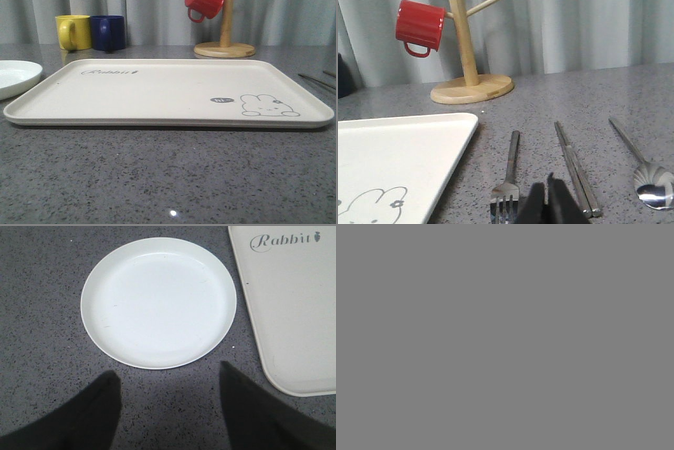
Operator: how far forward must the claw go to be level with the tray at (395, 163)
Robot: 8.4 in.
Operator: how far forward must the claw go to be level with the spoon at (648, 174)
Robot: 6.0 in.
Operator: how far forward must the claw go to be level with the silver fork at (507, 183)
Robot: 5.6 in.
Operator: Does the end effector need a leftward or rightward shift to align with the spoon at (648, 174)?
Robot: Right.
